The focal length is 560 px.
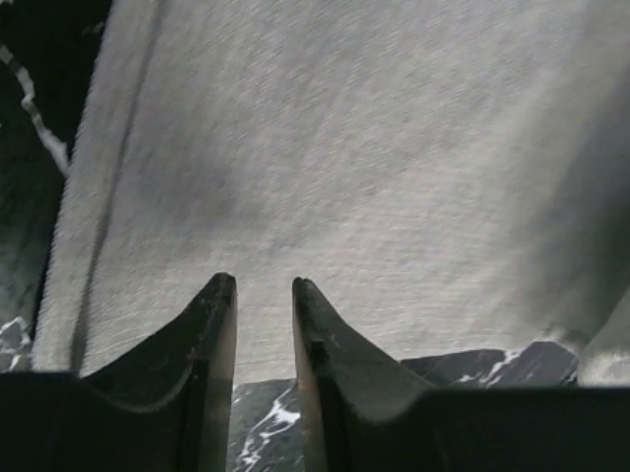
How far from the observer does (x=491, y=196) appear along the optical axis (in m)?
0.220

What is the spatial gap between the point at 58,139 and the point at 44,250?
1.19 inches

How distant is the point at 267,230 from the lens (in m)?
0.167

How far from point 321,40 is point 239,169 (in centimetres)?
3.9

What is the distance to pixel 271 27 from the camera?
0.414 feet

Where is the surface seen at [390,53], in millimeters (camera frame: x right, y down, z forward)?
(20, -50, 150)

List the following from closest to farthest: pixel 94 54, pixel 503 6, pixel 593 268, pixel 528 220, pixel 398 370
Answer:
pixel 398 370
pixel 94 54
pixel 503 6
pixel 528 220
pixel 593 268

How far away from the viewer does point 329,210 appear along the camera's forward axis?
0.176 m

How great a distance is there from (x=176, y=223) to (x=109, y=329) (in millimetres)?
39

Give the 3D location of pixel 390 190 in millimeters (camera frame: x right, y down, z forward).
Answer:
(25, -15, 184)

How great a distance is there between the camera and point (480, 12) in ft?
0.517

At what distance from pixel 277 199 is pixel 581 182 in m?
0.157

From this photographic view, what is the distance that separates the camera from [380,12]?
140mm

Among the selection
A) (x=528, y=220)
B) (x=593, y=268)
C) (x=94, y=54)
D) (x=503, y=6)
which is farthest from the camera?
(x=593, y=268)

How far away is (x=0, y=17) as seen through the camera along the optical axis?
0.096 meters

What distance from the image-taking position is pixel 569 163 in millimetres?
236

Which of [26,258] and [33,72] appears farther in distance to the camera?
[26,258]

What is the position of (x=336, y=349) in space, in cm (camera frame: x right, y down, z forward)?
(0.4, 1.9, 9.3)

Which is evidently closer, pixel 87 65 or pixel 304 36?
pixel 87 65

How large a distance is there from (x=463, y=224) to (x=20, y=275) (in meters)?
0.160

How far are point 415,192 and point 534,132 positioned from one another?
0.180 feet

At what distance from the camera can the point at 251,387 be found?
21.6 centimetres

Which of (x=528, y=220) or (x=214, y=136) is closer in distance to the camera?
(x=214, y=136)
